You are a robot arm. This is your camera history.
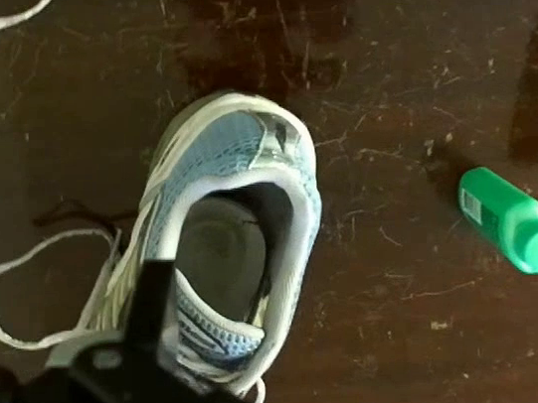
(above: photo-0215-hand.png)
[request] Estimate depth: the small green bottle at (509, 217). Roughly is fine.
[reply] 0.36 meters or so.
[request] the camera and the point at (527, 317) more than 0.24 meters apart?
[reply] Yes.
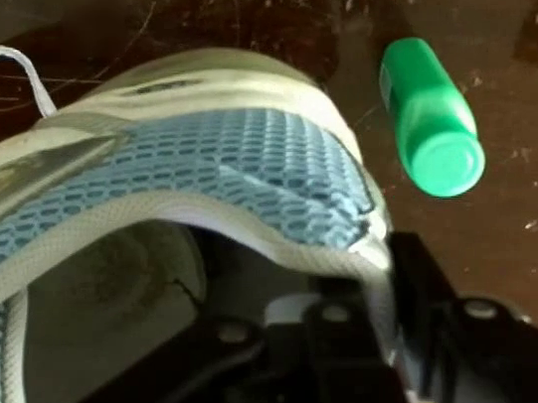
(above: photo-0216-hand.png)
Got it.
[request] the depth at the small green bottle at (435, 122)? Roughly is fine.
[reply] Roughly 0.24 meters.
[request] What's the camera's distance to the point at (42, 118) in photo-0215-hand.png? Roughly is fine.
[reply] About 0.41 meters.
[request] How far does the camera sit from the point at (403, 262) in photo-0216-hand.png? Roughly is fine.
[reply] It's 0.15 meters away.
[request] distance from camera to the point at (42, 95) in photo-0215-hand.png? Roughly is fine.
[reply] Its depth is about 0.41 meters.
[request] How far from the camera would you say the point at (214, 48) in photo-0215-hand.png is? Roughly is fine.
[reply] 0.40 meters or so.
